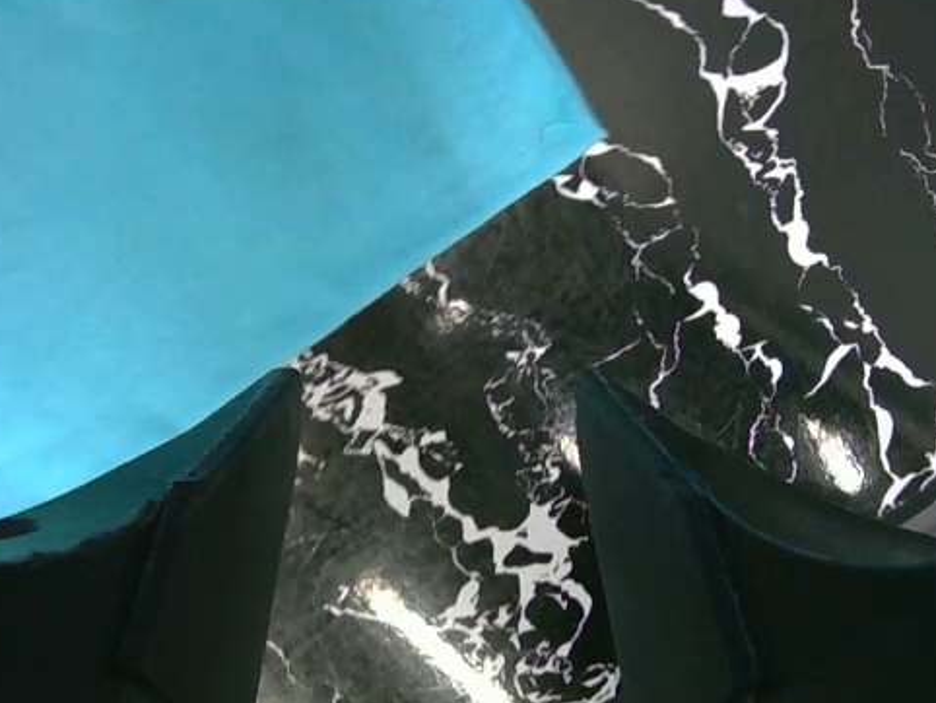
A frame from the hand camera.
[INFO] side offset from the fingertips to the turquoise cloth near (146, 142): left by 0.068 meters
[INFO] the turquoise cloth near (146, 142) offset from the jaw tips along pointing direction: 0.060 meters
